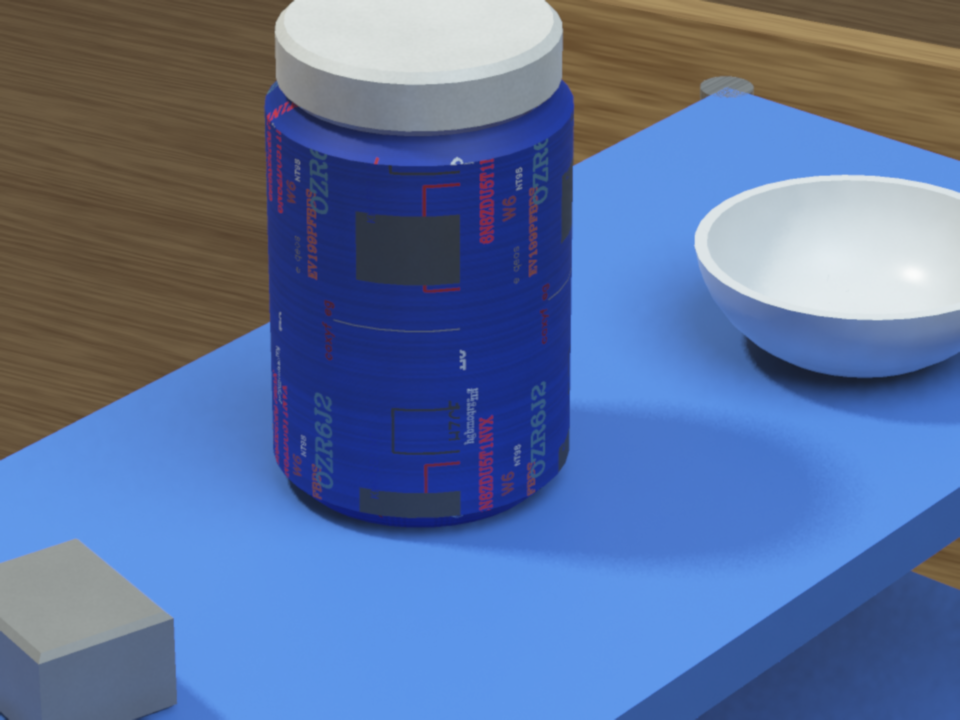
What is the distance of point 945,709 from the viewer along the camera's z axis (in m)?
1.09

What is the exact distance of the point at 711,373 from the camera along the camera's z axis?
977 mm

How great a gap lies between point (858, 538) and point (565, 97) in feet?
0.40

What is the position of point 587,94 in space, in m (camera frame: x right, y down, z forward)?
(0.043, -0.107, 1.605)

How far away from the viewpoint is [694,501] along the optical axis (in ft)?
3.02

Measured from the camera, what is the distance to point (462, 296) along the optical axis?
878 mm

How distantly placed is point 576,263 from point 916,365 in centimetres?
11.0

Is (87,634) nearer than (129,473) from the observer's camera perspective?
Yes

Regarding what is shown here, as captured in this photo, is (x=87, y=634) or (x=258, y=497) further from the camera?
(x=258, y=497)

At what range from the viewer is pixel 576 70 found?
160.3 cm

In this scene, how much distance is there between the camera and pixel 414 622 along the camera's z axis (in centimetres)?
87.3

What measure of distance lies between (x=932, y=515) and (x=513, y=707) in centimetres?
13.0

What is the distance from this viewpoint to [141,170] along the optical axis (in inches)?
154.65

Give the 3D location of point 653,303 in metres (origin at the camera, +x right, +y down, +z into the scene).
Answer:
(0.044, -0.014, 1.011)

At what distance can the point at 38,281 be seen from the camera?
146.04 inches

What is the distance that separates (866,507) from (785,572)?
0.04 m

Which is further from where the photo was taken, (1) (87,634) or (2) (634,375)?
(2) (634,375)
